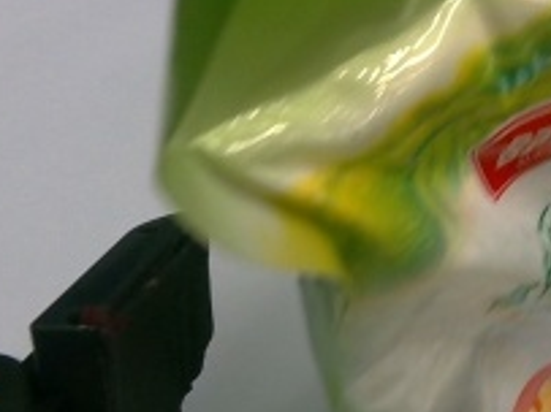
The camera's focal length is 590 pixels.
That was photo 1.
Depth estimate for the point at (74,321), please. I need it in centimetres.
Around 7.4 centimetres.
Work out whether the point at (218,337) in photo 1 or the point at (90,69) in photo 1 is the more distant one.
Probably the point at (90,69) in photo 1.
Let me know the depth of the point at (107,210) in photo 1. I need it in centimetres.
26.9 centimetres or so.
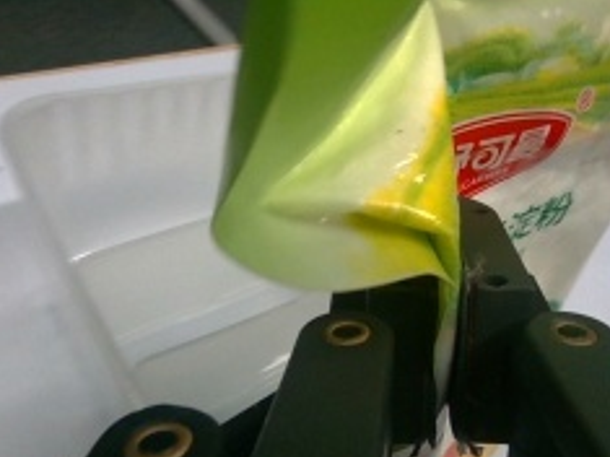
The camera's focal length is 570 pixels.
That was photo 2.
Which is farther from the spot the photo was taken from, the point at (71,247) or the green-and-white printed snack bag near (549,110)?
That's the point at (71,247).
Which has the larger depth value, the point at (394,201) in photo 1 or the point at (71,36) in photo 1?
Farther: the point at (71,36) in photo 1
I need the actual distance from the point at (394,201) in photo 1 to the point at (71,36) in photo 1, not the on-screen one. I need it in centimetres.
About 33.1 centimetres, straight-line.
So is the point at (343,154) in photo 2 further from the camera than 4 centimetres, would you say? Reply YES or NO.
YES.
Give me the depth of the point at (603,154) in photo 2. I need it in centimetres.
Close to 14.1 centimetres.
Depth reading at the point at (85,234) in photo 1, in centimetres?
I'd say 25.7 centimetres.
